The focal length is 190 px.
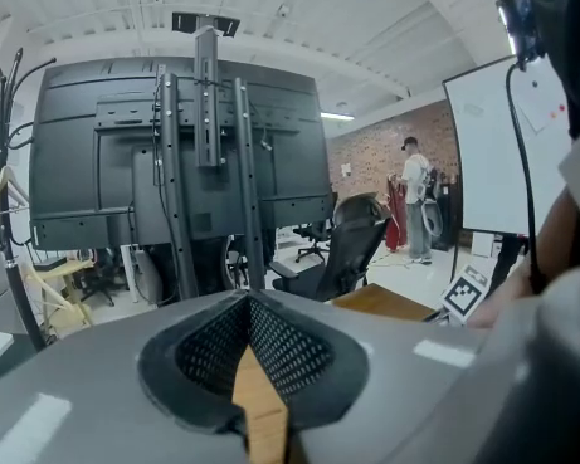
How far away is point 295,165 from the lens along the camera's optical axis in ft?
2.364

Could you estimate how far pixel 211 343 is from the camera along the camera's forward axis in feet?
0.267

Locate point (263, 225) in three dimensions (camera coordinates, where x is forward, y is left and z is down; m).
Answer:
(0.654, 0.090, -0.021)

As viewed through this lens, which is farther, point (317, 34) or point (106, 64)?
point (317, 34)

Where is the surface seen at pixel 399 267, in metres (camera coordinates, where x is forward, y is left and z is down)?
(2.723, -1.608, 0.543)

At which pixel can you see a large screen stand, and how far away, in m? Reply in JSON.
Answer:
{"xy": [199, 152], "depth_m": 0.455}

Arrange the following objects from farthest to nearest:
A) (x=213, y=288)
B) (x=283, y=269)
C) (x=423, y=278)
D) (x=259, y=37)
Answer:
(x=423, y=278), (x=259, y=37), (x=283, y=269), (x=213, y=288)

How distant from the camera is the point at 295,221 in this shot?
2.367ft

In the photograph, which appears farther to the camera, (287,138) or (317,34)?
(317,34)

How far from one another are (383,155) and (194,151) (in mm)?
4203

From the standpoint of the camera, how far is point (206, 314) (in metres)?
0.082

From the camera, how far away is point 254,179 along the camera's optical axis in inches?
20.10

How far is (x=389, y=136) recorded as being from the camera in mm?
3544

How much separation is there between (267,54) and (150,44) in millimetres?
1423

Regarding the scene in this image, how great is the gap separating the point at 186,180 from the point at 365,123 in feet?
14.528

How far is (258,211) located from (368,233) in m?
0.651

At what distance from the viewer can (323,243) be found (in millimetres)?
3226

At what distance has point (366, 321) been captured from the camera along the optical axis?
8.0 cm
